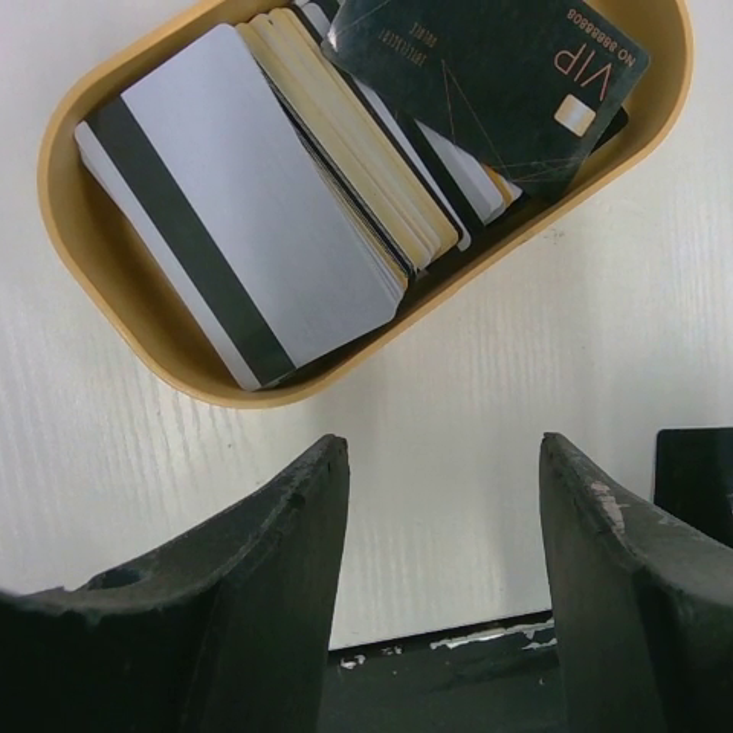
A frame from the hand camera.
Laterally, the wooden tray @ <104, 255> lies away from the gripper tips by 9.7 centimetres to the left.
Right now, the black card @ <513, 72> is 11.9 centimetres from the gripper tips.
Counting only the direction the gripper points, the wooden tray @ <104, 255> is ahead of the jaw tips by 6.5 centimetres.
